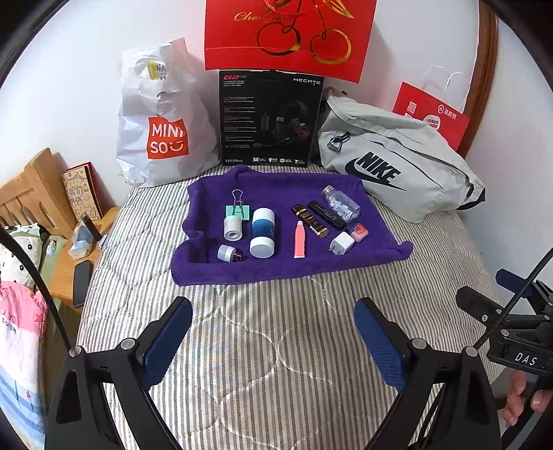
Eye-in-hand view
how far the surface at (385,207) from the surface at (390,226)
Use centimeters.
Roughly 6.2 centimeters.
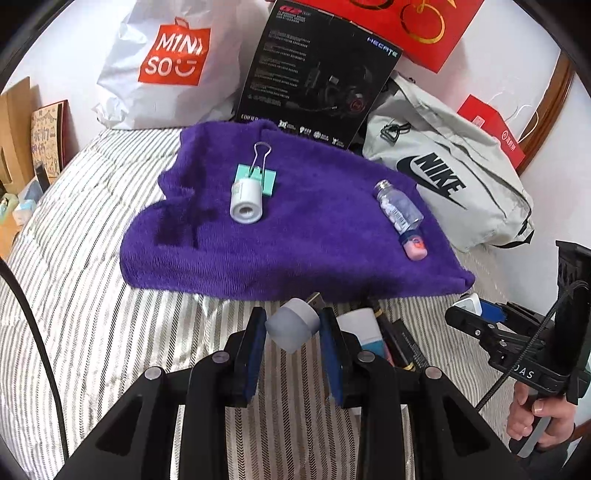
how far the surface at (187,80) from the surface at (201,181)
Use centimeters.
Roughly 15.1 centimeters.
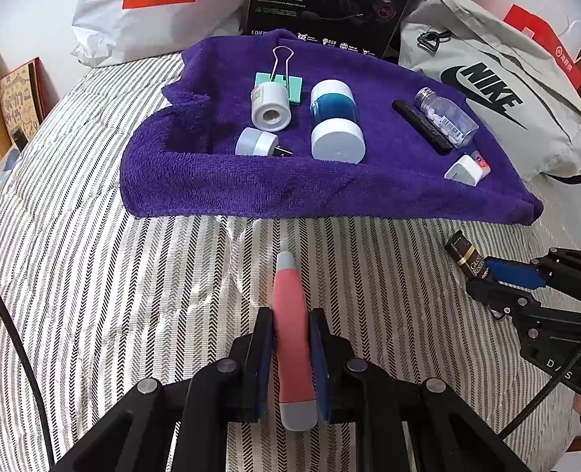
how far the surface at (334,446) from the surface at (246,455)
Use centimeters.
Roughly 4.3 centimeters.
